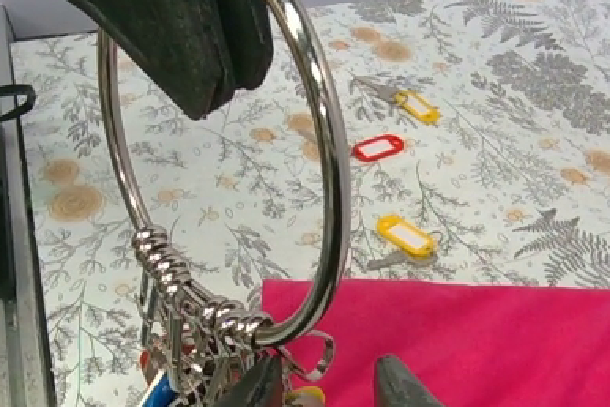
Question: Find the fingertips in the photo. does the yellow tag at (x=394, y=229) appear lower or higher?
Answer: The yellow tag at (x=394, y=229) is higher in the photo.

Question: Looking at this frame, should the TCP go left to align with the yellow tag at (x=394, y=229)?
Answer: no

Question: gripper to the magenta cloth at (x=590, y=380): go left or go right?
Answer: Right, as far as I can tell.

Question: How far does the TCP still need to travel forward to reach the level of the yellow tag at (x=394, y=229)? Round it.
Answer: It's 25 cm.

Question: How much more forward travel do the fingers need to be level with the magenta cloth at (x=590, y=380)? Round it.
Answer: About 11 cm, forward only.

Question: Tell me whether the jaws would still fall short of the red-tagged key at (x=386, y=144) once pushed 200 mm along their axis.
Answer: yes

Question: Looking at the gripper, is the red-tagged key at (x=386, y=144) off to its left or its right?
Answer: Right, that's it.

